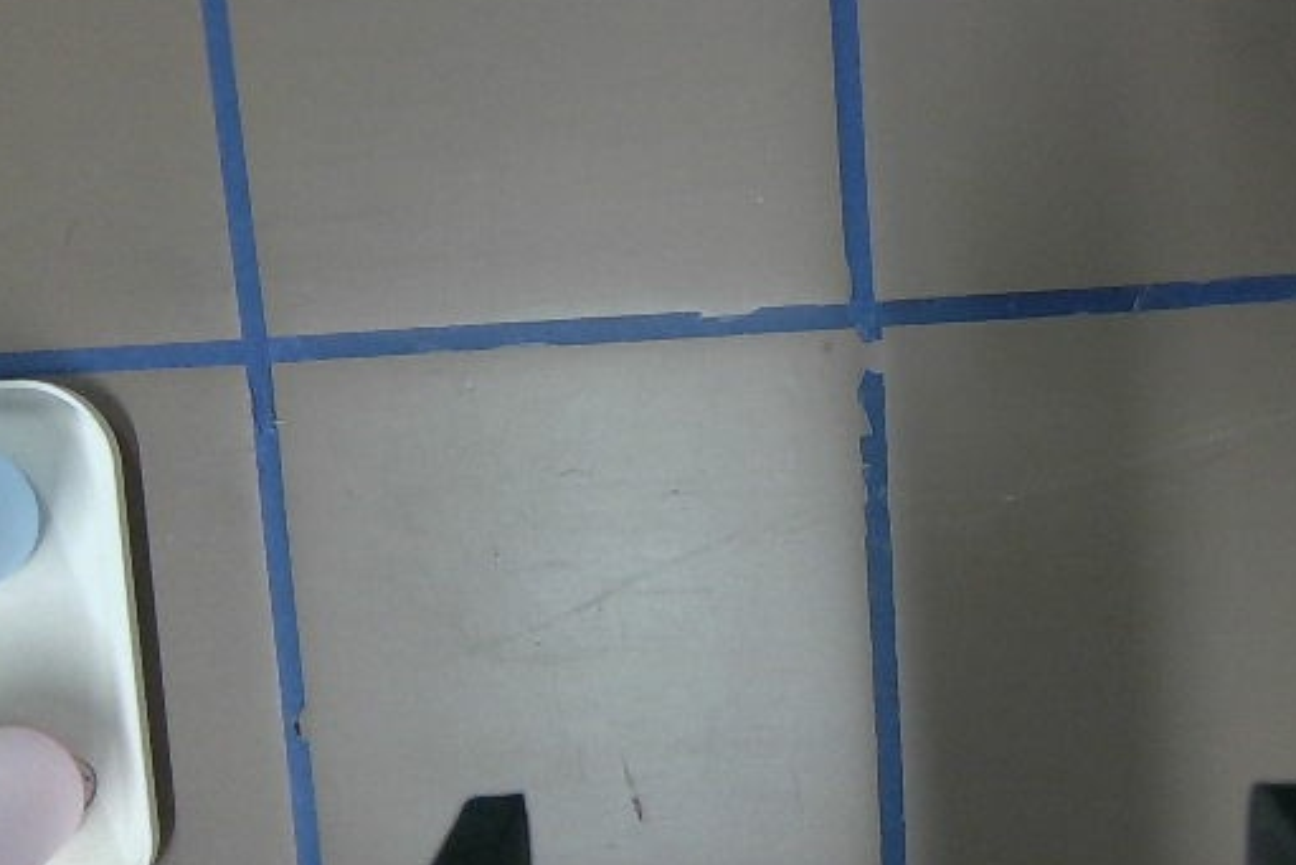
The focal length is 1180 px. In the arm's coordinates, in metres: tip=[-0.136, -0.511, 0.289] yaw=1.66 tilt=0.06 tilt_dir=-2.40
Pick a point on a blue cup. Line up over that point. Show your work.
Blue cup: pixel (3, 495)
Where the gripper would land: (858, 490)
Offset right in the picture ≈ -0.331 m
Offset up in the picture ≈ 0.005 m
Picture right, in the arm's axes = (cos(yaw), sin(yaw)) = (cos(1.66), sin(1.66)) = (-0.089, 0.996)
Picture up, in the arm's axes = (-sin(yaw), cos(yaw)) = (-0.996, -0.089)
Move = offset right × picture right + offset up × picture up = -0.331 × (-0.089, 0.996) + 0.005 × (-0.996, -0.089) = (0.024, -0.330) m
Target = tip + move = (-0.136, -0.511) + (0.024, -0.330) = (-0.112, -0.841) m
Distance to move = √(0.024² + (-0.330)²) = 0.331 m
Lined up before moving (within 0.02 m)? 0.331 ≥ 0.02, so no
